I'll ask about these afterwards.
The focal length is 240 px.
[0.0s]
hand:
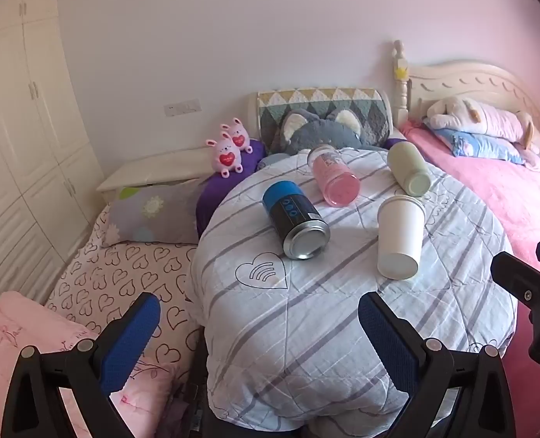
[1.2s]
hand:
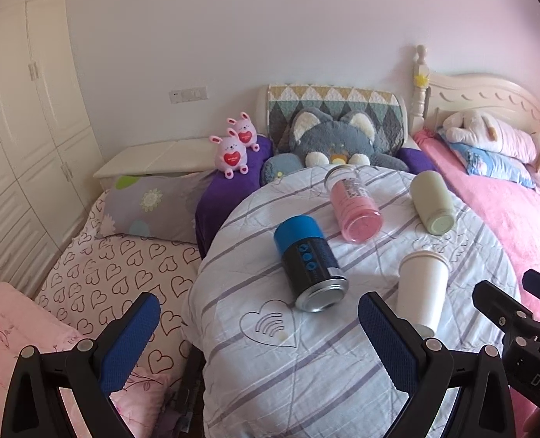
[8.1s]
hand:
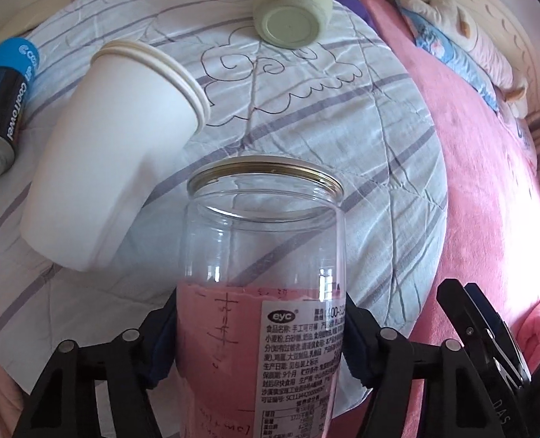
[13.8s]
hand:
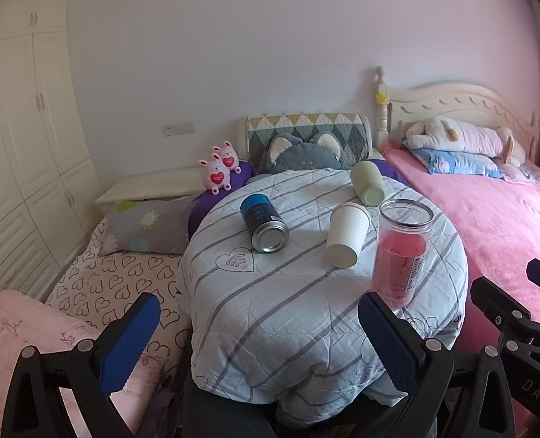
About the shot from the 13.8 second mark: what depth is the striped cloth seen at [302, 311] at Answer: roughly 11.6 inches
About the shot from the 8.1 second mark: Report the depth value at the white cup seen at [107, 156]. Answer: roughly 2.8 inches
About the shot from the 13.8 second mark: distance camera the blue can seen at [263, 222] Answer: roughly 14.9 inches
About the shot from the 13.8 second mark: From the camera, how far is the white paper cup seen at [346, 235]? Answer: roughly 13.5 inches
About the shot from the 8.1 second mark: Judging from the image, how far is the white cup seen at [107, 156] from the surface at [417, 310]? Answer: roughly 8.3 inches
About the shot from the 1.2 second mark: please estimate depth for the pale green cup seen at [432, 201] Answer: roughly 13.2 inches
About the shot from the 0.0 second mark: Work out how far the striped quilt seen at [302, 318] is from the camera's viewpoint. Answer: roughly 9.4 inches
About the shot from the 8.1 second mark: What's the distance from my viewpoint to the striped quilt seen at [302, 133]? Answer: roughly 5.9 inches
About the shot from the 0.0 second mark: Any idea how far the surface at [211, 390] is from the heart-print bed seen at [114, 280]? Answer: roughly 33.0 inches
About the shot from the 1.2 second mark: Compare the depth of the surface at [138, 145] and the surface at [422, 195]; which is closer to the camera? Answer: the surface at [422, 195]
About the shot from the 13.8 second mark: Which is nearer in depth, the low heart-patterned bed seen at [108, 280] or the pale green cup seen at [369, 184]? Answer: the pale green cup
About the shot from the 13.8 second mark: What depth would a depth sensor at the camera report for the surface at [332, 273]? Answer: roughly 13.7 inches
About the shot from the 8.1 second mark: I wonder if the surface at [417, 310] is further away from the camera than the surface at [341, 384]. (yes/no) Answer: yes
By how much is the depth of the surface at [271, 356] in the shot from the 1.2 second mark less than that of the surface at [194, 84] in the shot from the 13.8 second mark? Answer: 41.6 inches
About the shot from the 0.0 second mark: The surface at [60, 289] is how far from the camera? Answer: roughly 32.7 inches
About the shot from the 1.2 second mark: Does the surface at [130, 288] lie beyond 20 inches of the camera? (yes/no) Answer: yes
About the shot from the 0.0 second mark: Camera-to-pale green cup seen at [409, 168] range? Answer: roughly 14.8 inches
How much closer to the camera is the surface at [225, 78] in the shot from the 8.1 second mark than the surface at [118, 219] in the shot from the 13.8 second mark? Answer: 40.0 inches
